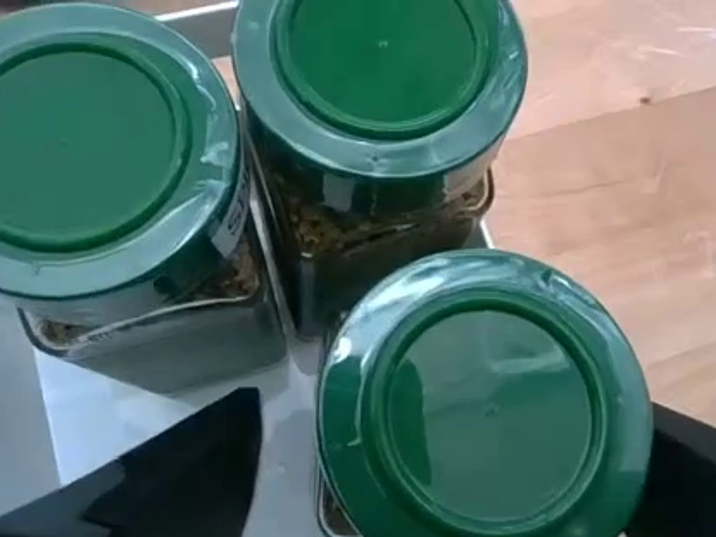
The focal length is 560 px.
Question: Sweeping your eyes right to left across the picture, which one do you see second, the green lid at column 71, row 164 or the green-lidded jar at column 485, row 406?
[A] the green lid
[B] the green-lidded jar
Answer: [A] the green lid

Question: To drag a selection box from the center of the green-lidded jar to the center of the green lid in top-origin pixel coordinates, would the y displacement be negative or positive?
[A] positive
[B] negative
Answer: [B] negative

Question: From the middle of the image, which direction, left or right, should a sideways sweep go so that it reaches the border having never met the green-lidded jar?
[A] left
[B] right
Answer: [A] left

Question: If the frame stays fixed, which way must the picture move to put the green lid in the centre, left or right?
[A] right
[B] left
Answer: [A] right

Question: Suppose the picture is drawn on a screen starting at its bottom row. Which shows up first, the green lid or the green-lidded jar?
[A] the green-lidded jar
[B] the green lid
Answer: [A] the green-lidded jar

